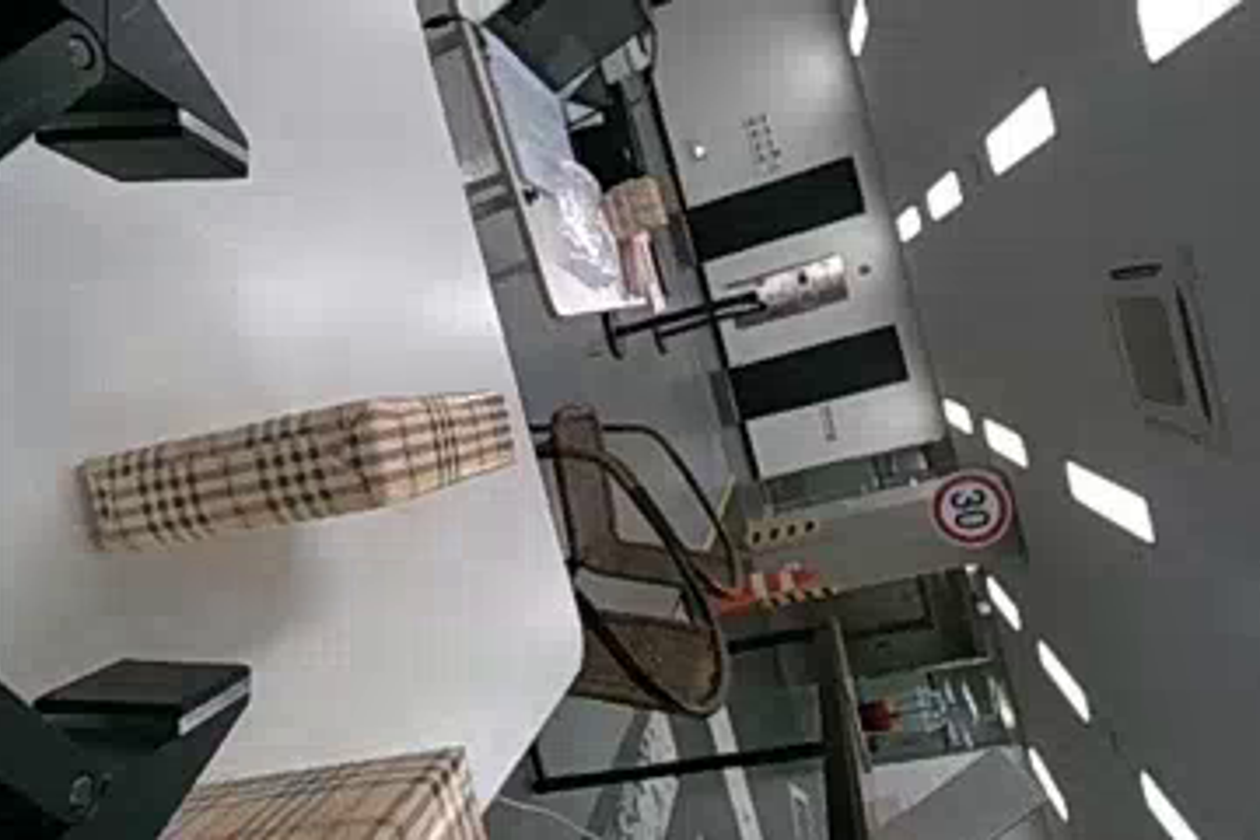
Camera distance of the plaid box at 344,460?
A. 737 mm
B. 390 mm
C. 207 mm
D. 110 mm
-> C
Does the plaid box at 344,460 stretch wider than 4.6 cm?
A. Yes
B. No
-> B
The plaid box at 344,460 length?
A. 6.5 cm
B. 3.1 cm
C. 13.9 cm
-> C
